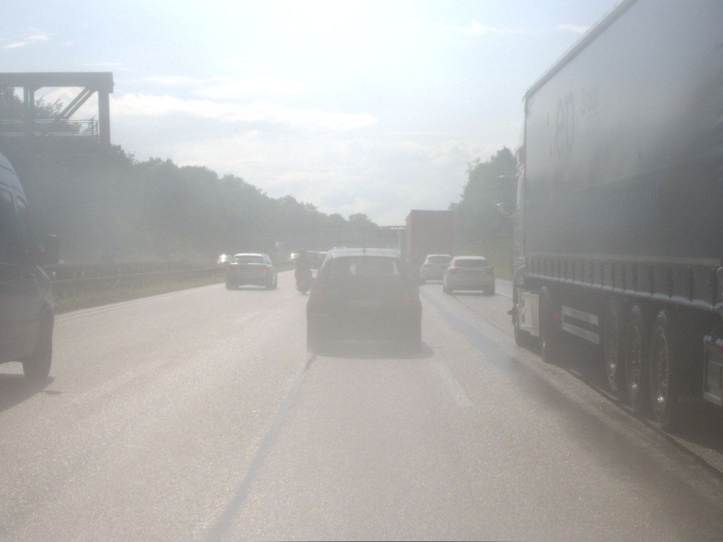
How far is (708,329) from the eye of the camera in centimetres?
1237

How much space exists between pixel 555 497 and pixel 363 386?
26.6ft

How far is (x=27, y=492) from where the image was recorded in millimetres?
9888

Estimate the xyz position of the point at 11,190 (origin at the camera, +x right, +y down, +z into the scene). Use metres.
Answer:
(-3.67, -0.84, 16.26)

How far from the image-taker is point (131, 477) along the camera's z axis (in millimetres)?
10357

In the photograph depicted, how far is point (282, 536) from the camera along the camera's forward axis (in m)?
8.42

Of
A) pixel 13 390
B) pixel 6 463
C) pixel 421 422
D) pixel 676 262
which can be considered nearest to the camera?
pixel 6 463

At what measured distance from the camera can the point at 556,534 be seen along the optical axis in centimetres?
854

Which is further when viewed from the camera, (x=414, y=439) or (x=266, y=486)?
(x=414, y=439)

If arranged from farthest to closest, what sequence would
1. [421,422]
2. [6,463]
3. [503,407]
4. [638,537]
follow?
[503,407], [421,422], [6,463], [638,537]

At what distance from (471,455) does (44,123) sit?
4616 cm

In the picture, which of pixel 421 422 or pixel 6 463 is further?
pixel 421 422

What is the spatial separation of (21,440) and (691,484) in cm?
567

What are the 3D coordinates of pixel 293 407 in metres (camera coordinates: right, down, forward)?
(-0.68, 1.35, 15.44)

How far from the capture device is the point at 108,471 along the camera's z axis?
11.0 m

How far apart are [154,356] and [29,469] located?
452 inches

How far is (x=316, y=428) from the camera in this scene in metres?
13.9

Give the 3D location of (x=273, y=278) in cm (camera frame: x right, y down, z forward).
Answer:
(-346, 30, 6106)

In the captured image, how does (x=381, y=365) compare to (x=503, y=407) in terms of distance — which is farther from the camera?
(x=381, y=365)

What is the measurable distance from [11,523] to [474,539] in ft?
8.67

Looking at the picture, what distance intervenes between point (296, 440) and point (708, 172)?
4.06 meters

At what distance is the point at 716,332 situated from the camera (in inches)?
406

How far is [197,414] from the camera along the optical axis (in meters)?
14.7
